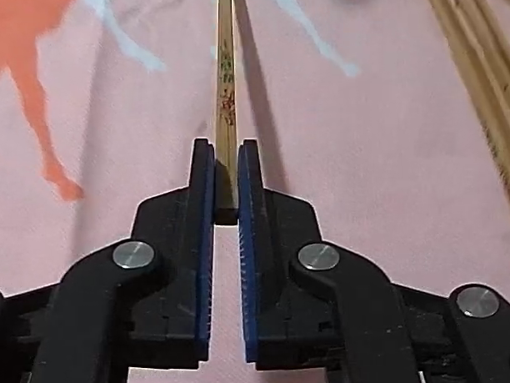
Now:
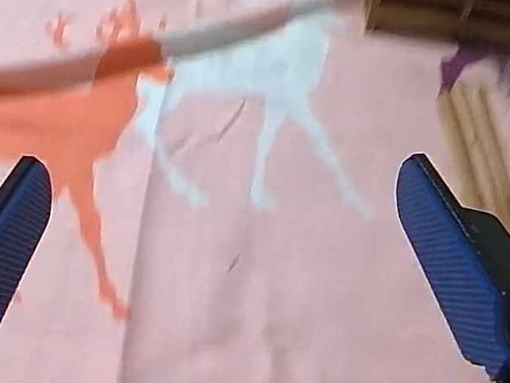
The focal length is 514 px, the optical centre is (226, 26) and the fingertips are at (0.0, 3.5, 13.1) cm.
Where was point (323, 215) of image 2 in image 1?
[299, 71]
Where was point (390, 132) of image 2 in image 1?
out of view
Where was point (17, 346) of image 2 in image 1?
out of view
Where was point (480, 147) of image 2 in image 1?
[464, 8]
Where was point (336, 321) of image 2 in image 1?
[327, 172]
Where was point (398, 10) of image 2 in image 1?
out of view
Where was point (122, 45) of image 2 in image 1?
out of view
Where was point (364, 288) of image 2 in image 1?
[355, 140]
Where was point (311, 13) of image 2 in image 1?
out of view
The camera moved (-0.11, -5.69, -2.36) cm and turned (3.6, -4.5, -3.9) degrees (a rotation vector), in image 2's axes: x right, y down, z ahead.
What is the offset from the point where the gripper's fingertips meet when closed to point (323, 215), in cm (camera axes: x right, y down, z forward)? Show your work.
In image 1: (299, 71)
Lens distortion: too large to triangulate
Estimated depth ≈ 24.0 cm
Right of the camera ≈ 4.8 cm
Down from the camera ≈ 9.4 cm
From the fingertips = (right, down, depth) − fingertips = (4.8, 9.4, 24.0) − (0.0, 3.5, 13.1) = (4.8, 5.9, 10.9) cm
Between the fingers? no
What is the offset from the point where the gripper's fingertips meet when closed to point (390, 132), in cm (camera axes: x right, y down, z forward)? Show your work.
In image 1: out of view, so can't triangulate
Estimated depth ≈ 28.5 cm
Right of the camera ≈ 9.6 cm
Down from the camera ≈ 6.2 cm
From the fingertips = (right, down, depth) − fingertips = (9.6, 6.2, 28.5) − (0.0, 3.5, 13.1) = (9.6, 2.7, 15.4) cm
Between the fingers? no
